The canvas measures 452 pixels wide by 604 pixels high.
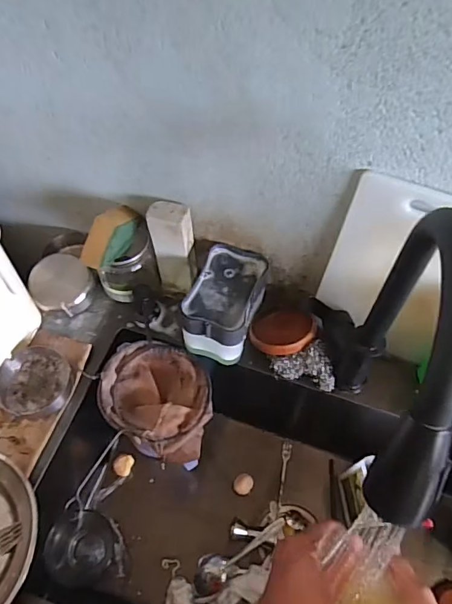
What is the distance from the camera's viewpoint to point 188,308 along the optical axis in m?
0.622

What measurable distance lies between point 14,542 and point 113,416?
18.1cm

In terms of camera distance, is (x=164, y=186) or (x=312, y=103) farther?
(x=164, y=186)

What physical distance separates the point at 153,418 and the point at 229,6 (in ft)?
1.573

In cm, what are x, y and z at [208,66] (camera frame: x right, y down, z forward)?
(-1.7, -23.0, 45.3)

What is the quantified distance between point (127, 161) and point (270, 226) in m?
0.208

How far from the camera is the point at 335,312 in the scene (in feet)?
2.171

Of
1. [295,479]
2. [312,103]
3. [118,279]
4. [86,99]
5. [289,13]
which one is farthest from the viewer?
[295,479]

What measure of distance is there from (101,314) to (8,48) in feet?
1.234

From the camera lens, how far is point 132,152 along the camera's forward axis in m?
0.597

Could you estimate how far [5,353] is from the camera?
25.48 inches

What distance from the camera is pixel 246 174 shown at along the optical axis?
557mm

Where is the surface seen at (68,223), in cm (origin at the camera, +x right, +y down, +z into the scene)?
(-26.3, -13.1, 77.4)

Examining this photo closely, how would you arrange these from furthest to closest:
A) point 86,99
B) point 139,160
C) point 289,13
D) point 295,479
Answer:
point 295,479
point 139,160
point 86,99
point 289,13

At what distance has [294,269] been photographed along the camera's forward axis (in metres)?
0.675

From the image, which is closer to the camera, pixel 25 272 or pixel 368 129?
pixel 368 129

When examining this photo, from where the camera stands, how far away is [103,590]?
2.356 feet

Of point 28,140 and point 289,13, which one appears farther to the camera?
point 28,140

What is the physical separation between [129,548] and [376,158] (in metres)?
0.687

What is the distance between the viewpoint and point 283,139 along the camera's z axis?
49.3 cm

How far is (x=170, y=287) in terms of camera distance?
757 millimetres

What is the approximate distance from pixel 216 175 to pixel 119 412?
343 mm

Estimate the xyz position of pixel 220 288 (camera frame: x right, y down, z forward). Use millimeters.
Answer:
(-8, -18, 645)
